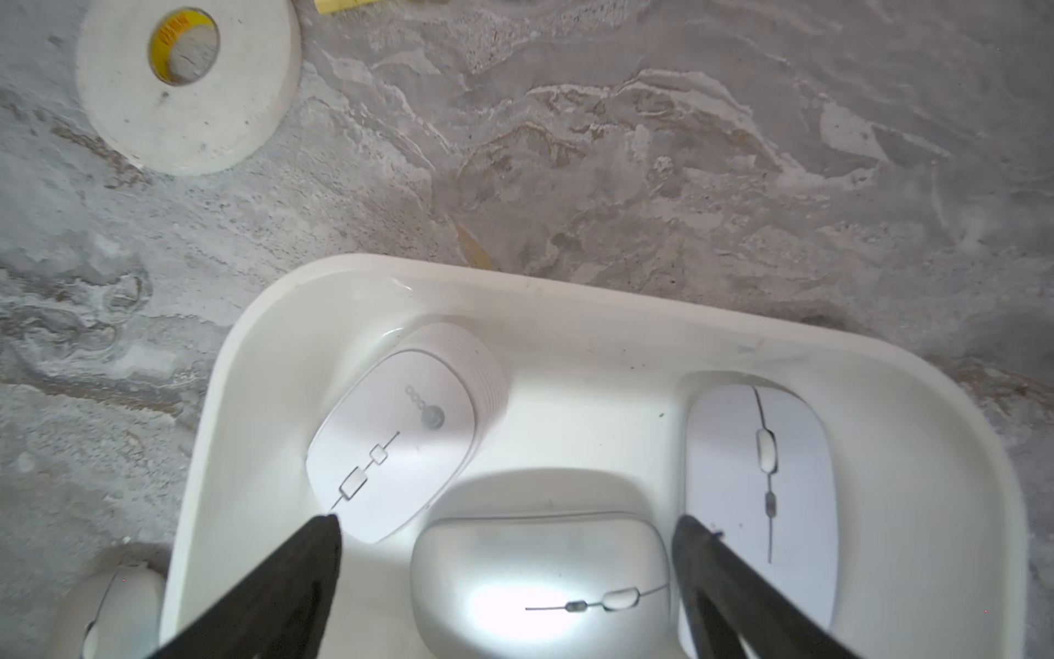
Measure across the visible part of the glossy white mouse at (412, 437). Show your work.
Real span ≈ 5.5 cm
Endpoints: (357, 382), (453, 478)
Span in the image = √((453 − 357)² + (478 − 382)²) = 136 px
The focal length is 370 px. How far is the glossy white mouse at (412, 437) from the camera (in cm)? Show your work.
Distance from the camera = focal length × real span ÷ span in the image = 370 × 5.5 ÷ 136 = 15.0 cm
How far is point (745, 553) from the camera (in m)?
0.14
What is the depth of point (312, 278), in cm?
12.7
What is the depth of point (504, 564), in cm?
15.5
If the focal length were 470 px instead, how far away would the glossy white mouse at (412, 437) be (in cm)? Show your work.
Distance from the camera = focal length × real span ÷ span in the image = 470 × 5.5 ÷ 136 = 19.0 cm
